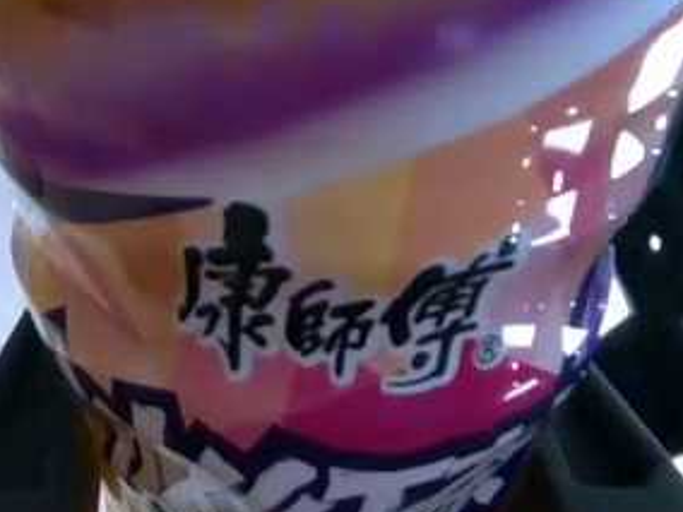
Estimate depth: the spot at pixel column 352, row 260. (in millimetres) Roughly is fine.
61 mm
Which is farther away in this picture, the spot at pixel column 539, row 217 or the spot at pixel column 73, row 426?
the spot at pixel column 73, row 426
Estimate the true distance between the spot at pixel column 539, row 217 and the spot at pixel column 352, row 260. (in millimetres) Roughly is fine.
15 mm
Camera distance of the spot at pixel column 436, row 304, in millimetres? Roughly is fine.
65 mm
Straight-line distance, the spot at pixel column 477, row 383 to the spot at pixel column 268, row 325, in millimetres? Roughly is fine.
20 mm
